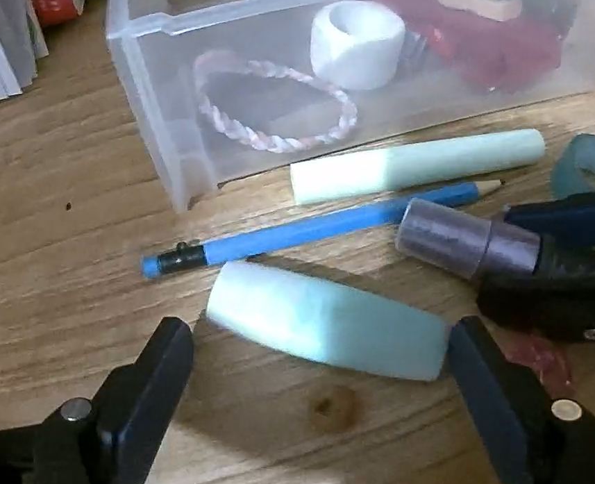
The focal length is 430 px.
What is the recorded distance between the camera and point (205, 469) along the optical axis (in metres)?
0.111

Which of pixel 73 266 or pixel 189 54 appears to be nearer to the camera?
pixel 189 54

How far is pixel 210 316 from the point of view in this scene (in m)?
0.128

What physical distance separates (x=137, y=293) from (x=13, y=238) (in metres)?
0.067

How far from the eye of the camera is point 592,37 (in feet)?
0.484

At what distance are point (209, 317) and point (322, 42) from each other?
89 mm

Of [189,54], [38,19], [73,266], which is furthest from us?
[38,19]

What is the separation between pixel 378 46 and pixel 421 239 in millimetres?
63

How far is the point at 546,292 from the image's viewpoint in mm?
105

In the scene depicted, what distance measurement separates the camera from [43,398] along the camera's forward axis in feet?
0.392

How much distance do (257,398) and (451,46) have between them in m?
0.134

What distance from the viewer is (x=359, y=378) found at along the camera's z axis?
125 mm

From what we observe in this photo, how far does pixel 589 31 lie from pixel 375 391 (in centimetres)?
17.8

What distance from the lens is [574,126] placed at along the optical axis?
17.9 cm

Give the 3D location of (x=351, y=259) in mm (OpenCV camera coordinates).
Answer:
(18, 6, 145)

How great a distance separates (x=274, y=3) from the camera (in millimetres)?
97

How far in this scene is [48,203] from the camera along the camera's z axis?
6.26 inches

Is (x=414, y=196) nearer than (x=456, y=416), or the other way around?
(x=456, y=416)

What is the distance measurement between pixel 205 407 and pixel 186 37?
4.08 inches

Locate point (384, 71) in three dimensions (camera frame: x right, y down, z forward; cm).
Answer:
(2.9, -5.7, 13.4)

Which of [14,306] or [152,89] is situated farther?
[14,306]

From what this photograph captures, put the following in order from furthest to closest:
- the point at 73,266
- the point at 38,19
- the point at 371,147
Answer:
the point at 38,19
the point at 371,147
the point at 73,266

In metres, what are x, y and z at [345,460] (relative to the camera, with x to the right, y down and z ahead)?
(0.013, 0.064, 0.112)
